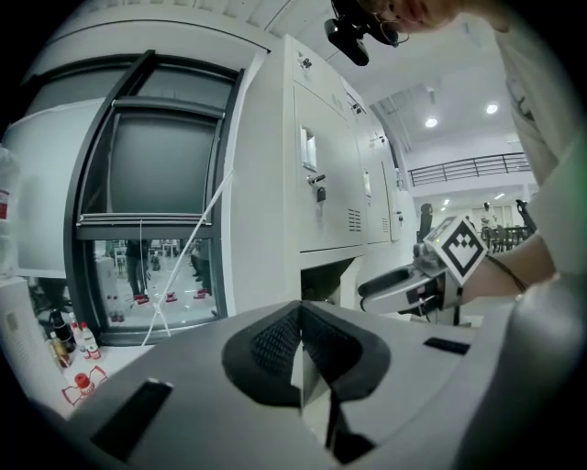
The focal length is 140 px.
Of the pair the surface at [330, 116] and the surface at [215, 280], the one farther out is the surface at [215, 280].
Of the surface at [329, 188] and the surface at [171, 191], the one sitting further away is the surface at [171, 191].
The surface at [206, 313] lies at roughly 1019 millimeters from the camera.
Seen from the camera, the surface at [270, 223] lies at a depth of 260 millimeters.
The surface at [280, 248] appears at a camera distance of 231 millimeters.
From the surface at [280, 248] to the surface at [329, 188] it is 182 millimeters.
